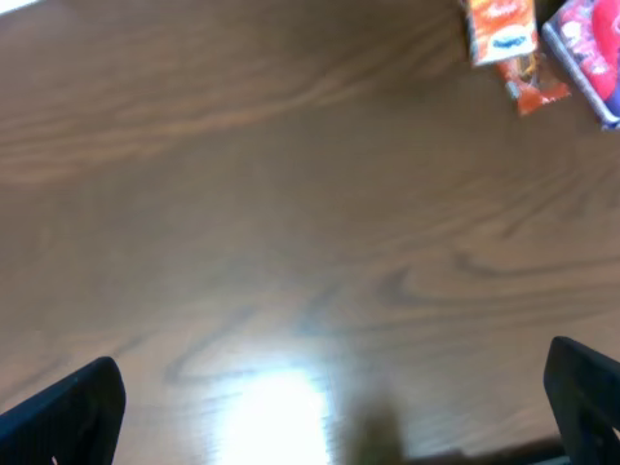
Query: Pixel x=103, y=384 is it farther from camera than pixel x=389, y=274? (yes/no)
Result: no
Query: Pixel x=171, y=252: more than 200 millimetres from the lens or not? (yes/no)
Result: yes
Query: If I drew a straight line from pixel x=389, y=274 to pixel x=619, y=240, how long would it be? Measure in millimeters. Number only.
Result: 234
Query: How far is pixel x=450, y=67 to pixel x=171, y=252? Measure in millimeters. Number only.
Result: 341
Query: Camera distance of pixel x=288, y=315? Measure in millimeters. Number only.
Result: 421
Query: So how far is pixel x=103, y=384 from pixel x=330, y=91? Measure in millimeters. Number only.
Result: 388
